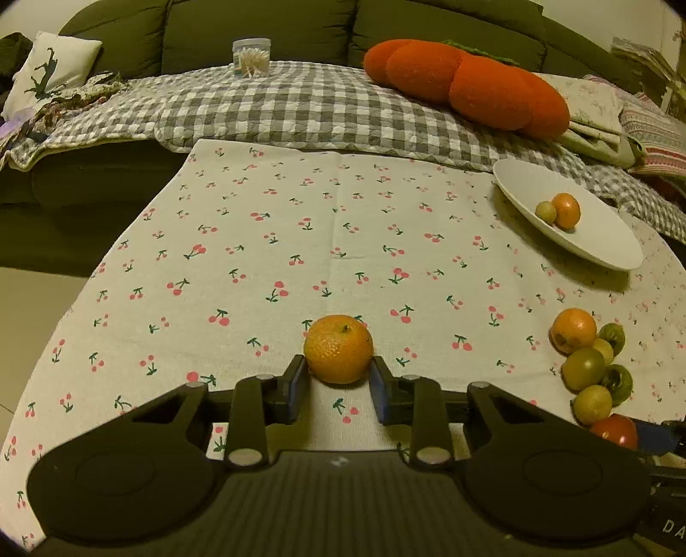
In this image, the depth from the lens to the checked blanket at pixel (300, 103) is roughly 14.1 in.
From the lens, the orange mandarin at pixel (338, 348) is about 5.6 in away.
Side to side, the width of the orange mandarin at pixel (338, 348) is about 1.3 in.
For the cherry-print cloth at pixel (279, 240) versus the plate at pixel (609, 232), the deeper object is the plate.
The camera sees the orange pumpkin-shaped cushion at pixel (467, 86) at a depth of 13.0 in.
